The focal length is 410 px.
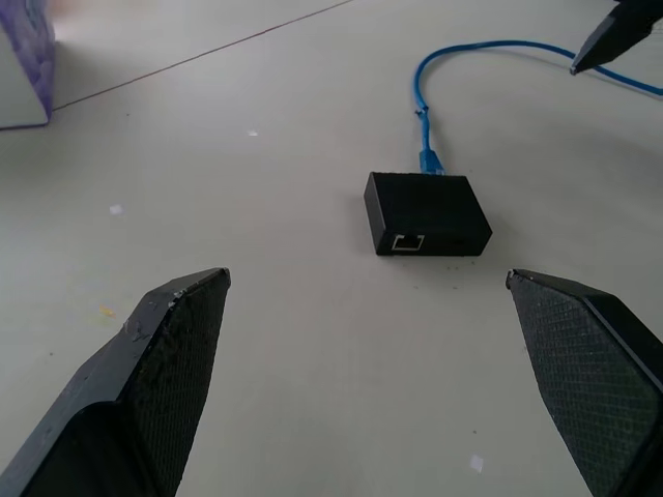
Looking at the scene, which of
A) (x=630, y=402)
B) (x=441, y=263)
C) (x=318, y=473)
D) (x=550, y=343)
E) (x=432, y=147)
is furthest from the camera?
(x=432, y=147)

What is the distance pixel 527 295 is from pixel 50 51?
0.323 meters

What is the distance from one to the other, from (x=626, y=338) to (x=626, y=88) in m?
0.397

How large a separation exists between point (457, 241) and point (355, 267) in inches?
2.02

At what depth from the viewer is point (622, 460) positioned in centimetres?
6.2

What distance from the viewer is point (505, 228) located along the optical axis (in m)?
0.225

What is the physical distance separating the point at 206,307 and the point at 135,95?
23.9 centimetres

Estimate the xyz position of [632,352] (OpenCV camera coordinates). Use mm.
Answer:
(47, 16, 62)

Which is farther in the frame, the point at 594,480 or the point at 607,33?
the point at 607,33

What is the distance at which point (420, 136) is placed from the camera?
0.276 metres

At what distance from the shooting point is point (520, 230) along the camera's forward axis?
0.739 ft

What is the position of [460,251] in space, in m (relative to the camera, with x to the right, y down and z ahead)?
(0.064, 0.001, 0.204)

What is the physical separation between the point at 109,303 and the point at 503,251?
18.8 centimetres

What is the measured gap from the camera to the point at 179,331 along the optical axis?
0.071 m

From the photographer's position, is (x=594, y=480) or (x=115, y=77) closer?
(x=594, y=480)

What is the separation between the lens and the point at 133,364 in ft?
0.197

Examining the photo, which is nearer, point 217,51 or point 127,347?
point 127,347

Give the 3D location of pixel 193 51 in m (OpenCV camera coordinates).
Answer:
(-0.109, -0.157, 0.319)

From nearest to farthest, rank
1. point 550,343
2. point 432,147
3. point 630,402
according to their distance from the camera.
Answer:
point 630,402 → point 550,343 → point 432,147

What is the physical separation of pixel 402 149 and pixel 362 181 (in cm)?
4.5

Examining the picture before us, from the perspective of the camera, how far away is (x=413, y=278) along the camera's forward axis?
0.194m

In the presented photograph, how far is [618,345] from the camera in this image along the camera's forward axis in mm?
64

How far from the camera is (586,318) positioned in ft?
0.233
